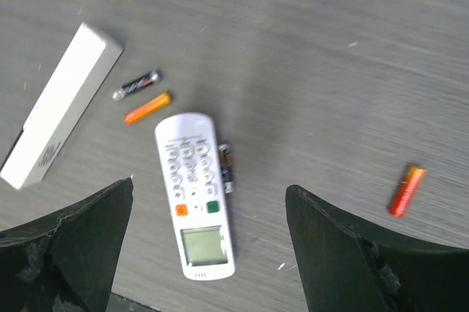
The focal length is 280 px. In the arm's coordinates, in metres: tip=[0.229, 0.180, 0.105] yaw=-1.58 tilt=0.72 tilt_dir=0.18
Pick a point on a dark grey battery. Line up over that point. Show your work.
Dark grey battery: at (226, 152)
Where the gripper would land: (227, 158)
Error right in the image ≈ -0.001 m
Error up in the image ≈ 0.005 m
Image right, in the arm's axes = (cos(yaw), sin(yaw)) = (cos(-1.58), sin(-1.58)) = (-0.009, -1.000)
Image up, in the arm's axes = (-sin(yaw), cos(yaw)) = (1.000, -0.009)
Move = error right * image right + error up * image up = -0.001 * (-0.009, -1.000) + 0.005 * (1.000, -0.009) = (0.005, 0.001) m
Goal = tip + move = (0.229, 0.180) + (0.005, 0.001) = (0.234, 0.181) m
Distance to move = sqrt(0.005^2 + 0.001^2) = 0.005 m
Already lined up (within 0.02 m)? 0.005 < 0.02, so yes
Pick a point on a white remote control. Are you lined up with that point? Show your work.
White remote control: at (185, 131)
Where the gripper would land: (227, 158)
Error right in the image ≈ -0.030 m
Error up in the image ≈ 0.024 m
Image right, in the arm's axes = (cos(yaw), sin(yaw)) = (cos(-1.58), sin(-1.58)) = (-0.009, -1.000)
Image up, in the arm's axes = (-sin(yaw), cos(yaw)) = (1.000, -0.009)
Move = error right * image right + error up * image up = -0.030 * (-0.009, -1.000) + 0.024 * (1.000, -0.009) = (0.024, 0.030) m
Goal = tip + move = (0.229, 0.180) + (0.024, 0.030) = (0.253, 0.210) m
Distance to move = sqrt(0.024^2 + 0.030^2) = 0.038 m
Lined up (within 0.02 m)? 0.038 >= 0.02, so no
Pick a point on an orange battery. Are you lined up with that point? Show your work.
Orange battery: at (160, 101)
Where the gripper would land: (227, 158)
Error right in the image ≈ -0.054 m
Error up in the image ≈ 0.048 m
Image right, in the arm's axes = (cos(yaw), sin(yaw)) = (cos(-1.58), sin(-1.58)) = (-0.009, -1.000)
Image up, in the arm's axes = (-sin(yaw), cos(yaw)) = (1.000, -0.009)
Move = error right * image right + error up * image up = -0.054 * (-0.009, -1.000) + 0.048 * (1.000, -0.009) = (0.048, 0.054) m
Goal = tip + move = (0.229, 0.180) + (0.048, 0.054) = (0.277, 0.234) m
Distance to move = sqrt(0.048^2 + 0.054^2) = 0.072 m
Lined up (within 0.02 m)? 0.072 >= 0.02, so no
